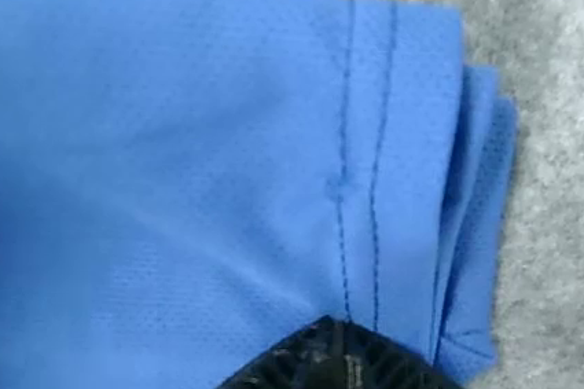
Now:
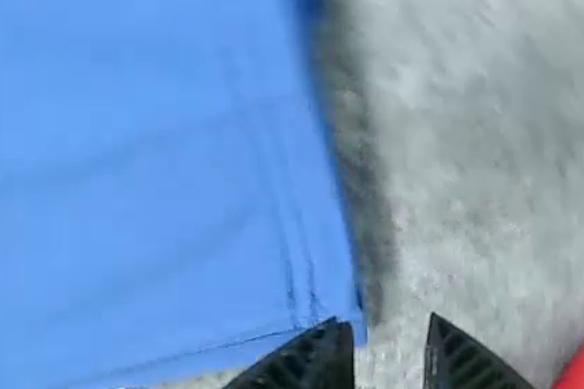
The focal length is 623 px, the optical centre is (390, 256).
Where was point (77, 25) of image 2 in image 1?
[167, 306]
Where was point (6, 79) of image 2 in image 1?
[49, 327]
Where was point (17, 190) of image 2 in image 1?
out of view
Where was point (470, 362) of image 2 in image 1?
on the gripper
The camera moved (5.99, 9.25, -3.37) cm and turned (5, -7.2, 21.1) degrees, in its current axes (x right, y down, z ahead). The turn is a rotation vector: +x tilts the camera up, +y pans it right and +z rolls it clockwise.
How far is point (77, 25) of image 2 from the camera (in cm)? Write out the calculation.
Match in image 1: (167, 306)
Lens distortion: small
Without the rotation = (167, 306) rotated by (-5, 7.2, -21.1) degrees = (289, 419)
Shift in y = 419 - 25 = 394 px
Pixels from centre = 419 - 256 = 163 px
Depth = (focal length * move down - pixels from centre * move ahead) / shift = (623 * 9.25 - 163 * (-3.37)) / 394 = (5762.75 - (-549.31)) / 394 = 6312.06 / 394 = 16.0 cm
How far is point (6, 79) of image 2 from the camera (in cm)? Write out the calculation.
Match in image 1: (49, 327)
Lens distortion: small
Without the rotation = (49, 327) rotated by (-5, 7.2, -21.1) degrees = (192, 477)
Shift in y = 477 - 79 = 398 px
Pixels from centre = 477 - 256 = 221 px
Depth = (focal length * move down - pixels from centre * move ahead) / shift = (623 * 9.25 - 221 * (-3.37)) / 398 = (5762.75 - (-744.77)) / 398 = 6507.52 / 398 = 16.4 cm
